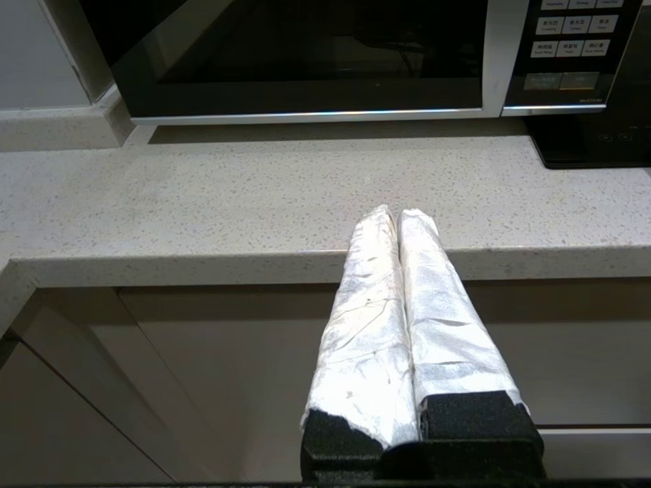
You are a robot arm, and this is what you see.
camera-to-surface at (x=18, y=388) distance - 451 millimeters
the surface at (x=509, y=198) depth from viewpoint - 379 millimeters
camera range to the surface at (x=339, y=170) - 426 millimeters
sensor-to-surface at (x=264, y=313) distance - 439 millimeters
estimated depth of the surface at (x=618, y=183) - 381 millimeters
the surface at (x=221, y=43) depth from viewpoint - 427 millimeters
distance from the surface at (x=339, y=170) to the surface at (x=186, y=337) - 244 millimeters
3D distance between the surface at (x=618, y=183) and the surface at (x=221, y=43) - 389 millimeters
